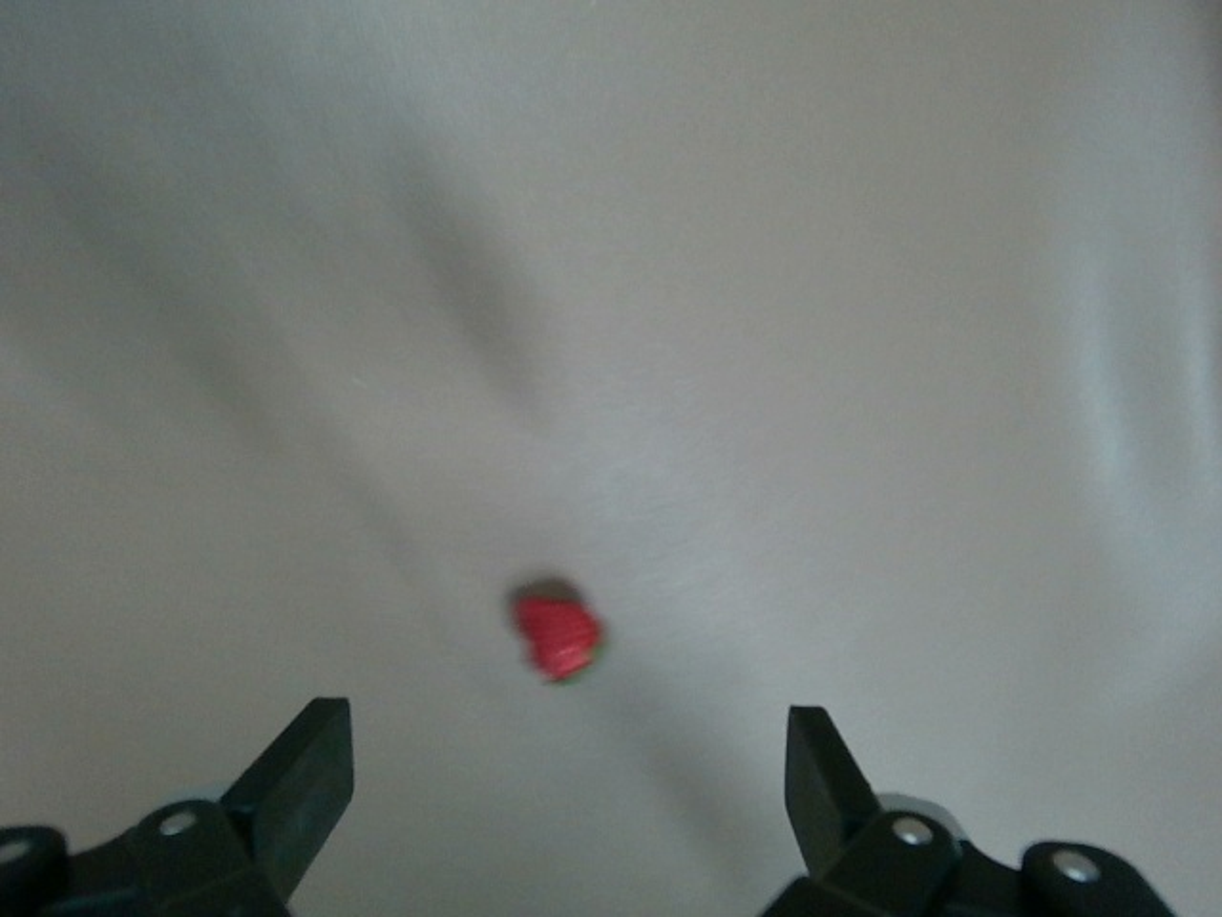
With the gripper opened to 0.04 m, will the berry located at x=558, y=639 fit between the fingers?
yes
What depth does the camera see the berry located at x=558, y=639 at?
11 in
